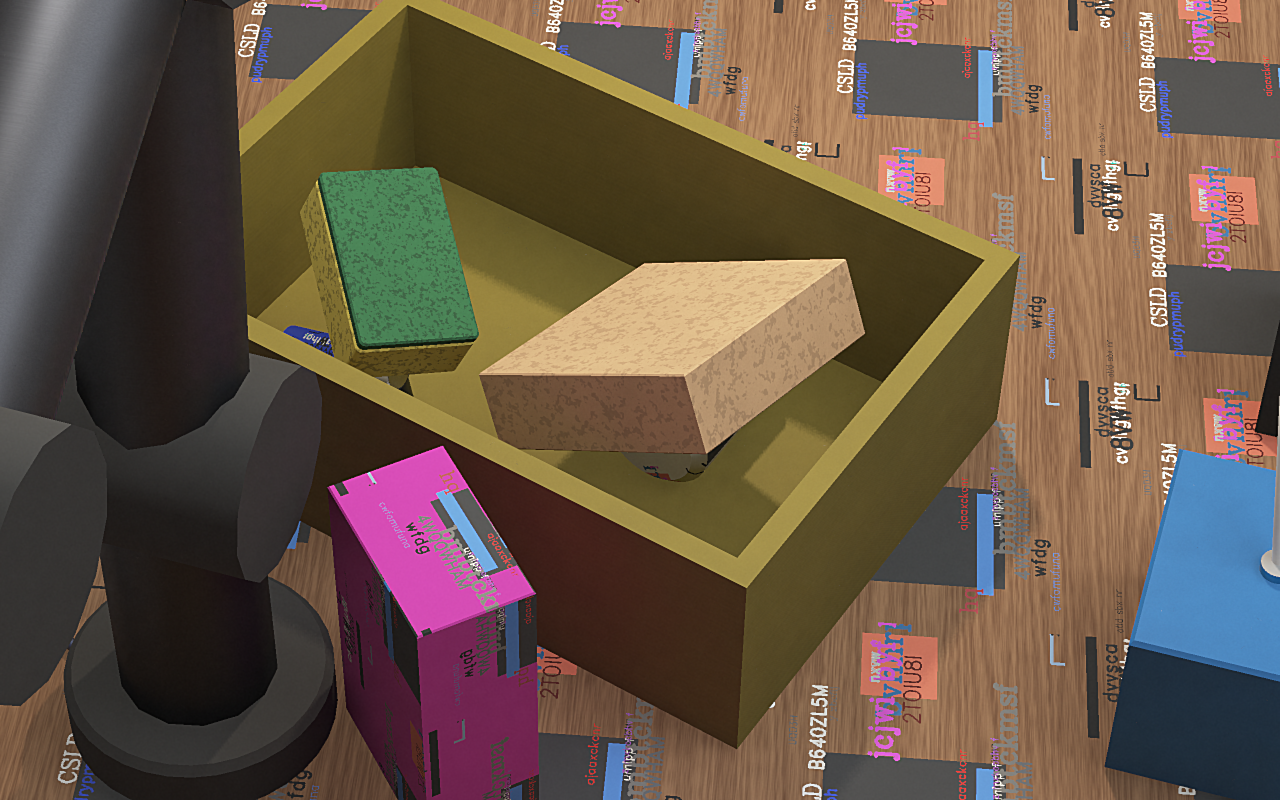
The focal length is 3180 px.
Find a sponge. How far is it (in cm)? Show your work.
Pixel: (389, 271)
Endpoints: (365, 170), (413, 373)
Size in the image = √((413 − 365)² + (373 − 170)²) = 209 px
Physical size ≈ 10.6 cm
Depth = focal length × physical size / size in the image = 3180 × 10.6 / 209 = 161.3 cm
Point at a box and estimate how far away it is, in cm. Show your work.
Pixel: (673, 356)
Endpoints: (496, 362), (837, 354)
Size in the image = √((837 − 496)² + (362 − 354)²) = 341 px
Physical size ≈ 16.6 cm
Depth = focal length × physical size / size in the image = 3180 × 16.6 / 341 = 154.8 cm
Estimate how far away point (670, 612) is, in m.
1.48
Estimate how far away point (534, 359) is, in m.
1.54
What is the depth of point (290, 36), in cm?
187.7
